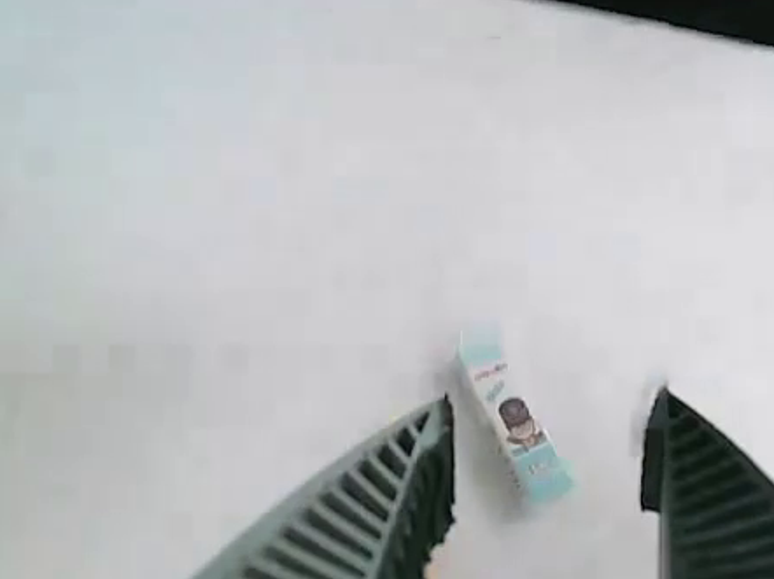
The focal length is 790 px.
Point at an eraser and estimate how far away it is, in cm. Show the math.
Location: (522, 436)
Edge pixels: (468, 332), (552, 497)
Size in the image = √((552 - 468)² + (497 - 332)²) = 185 px
Actual size ≈ 5.8 cm
Depth = focal length × actual size / size in the image = 790 × 5.8 / 185 = 24.8 cm
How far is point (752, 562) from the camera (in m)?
0.093
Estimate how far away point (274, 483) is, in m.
0.235
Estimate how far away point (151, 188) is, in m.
0.261
